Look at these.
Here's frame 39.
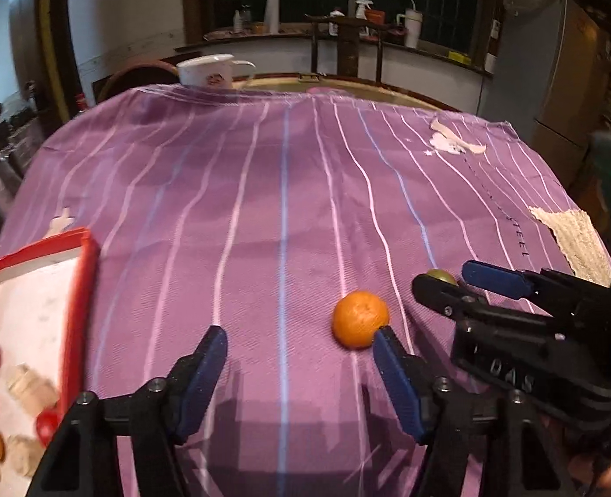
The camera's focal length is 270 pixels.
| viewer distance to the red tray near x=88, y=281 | 0.160 m |
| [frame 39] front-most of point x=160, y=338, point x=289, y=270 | point x=160, y=338 |
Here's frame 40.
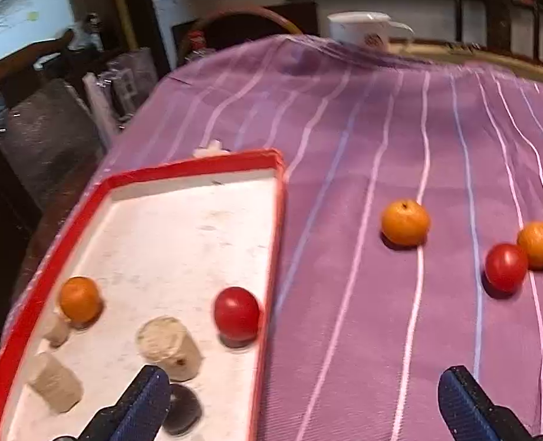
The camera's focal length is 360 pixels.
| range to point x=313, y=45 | 0.530 m |
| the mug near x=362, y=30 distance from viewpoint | 0.510 m |
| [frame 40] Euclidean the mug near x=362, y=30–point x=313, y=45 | 0.081 m |
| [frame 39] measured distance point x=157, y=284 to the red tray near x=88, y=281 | 0.063 m |
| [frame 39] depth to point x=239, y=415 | 0.126 m |
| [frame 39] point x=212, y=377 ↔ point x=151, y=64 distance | 1.740 m |
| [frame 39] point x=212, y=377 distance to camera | 0.091 m |
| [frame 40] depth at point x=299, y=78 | 0.539 m |
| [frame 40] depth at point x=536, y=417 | 0.132 m |
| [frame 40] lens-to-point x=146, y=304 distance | 0.253 m |
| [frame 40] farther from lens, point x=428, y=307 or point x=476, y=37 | point x=476, y=37 |
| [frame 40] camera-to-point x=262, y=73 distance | 0.535 m |
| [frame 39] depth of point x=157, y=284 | 0.177 m |
